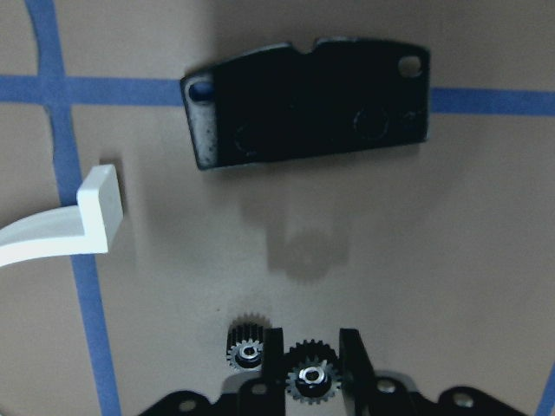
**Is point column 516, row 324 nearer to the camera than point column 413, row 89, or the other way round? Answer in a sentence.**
Looking at point column 413, row 89 and point column 516, row 324, what sits nearer the lens is point column 413, row 89.

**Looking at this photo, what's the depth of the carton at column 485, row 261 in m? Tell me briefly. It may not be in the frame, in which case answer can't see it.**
can't see it

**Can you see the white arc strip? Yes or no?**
Yes.

